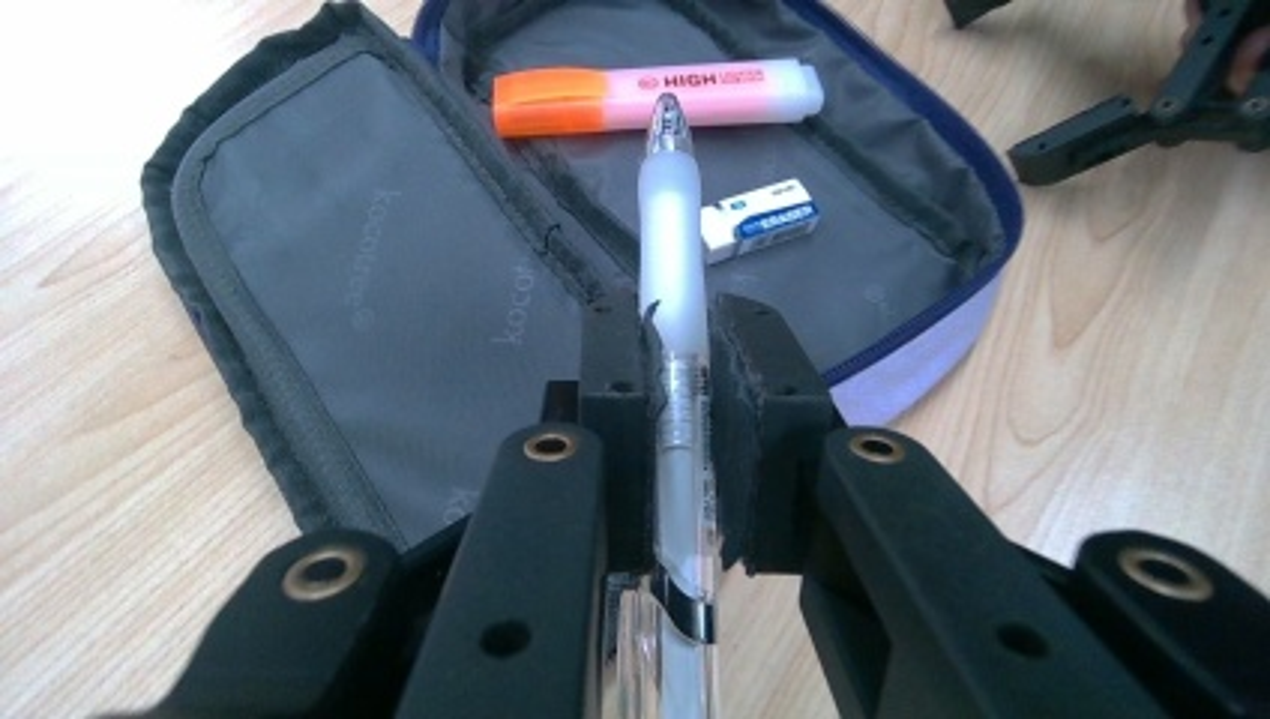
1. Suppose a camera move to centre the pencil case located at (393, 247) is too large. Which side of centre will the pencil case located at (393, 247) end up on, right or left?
Right.
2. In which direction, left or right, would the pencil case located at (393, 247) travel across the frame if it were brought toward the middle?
Right.
